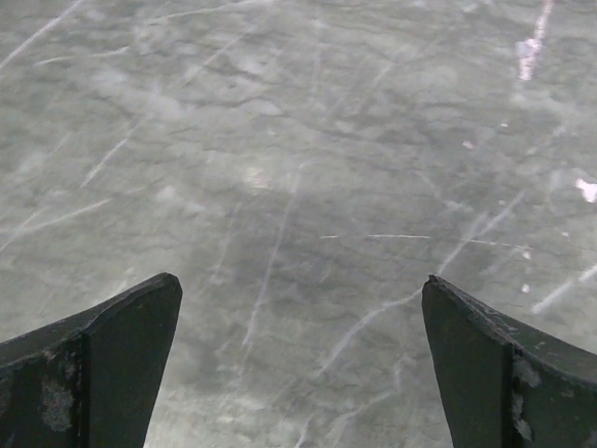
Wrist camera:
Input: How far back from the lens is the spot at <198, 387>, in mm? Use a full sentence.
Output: The estimated depth of the spot at <198, 387> from the camera is 189mm.
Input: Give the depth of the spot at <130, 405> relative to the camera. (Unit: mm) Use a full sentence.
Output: The spot at <130, 405> sits 113mm from the camera.
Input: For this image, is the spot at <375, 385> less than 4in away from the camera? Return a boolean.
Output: False
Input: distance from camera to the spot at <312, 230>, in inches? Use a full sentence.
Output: The spot at <312, 230> has a depth from the camera of 8.1in.
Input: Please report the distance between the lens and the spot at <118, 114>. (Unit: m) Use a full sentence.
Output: The spot at <118, 114> has a depth from the camera of 0.221m.
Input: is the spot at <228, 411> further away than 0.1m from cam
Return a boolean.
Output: True
